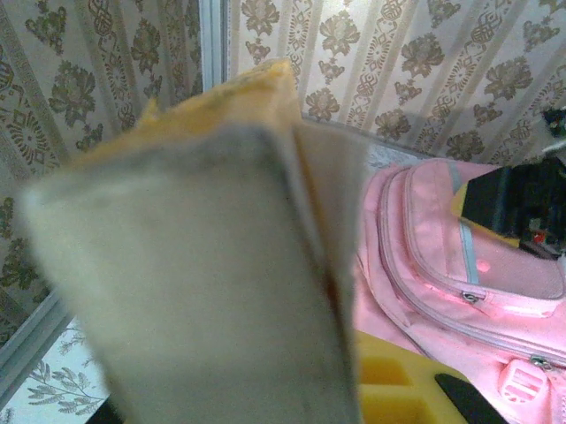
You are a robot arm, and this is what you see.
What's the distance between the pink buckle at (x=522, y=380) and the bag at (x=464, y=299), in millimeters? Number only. 82
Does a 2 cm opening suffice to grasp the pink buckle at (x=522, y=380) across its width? no
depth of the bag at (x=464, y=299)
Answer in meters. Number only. 0.325
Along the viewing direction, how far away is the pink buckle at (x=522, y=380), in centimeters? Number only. 30.6
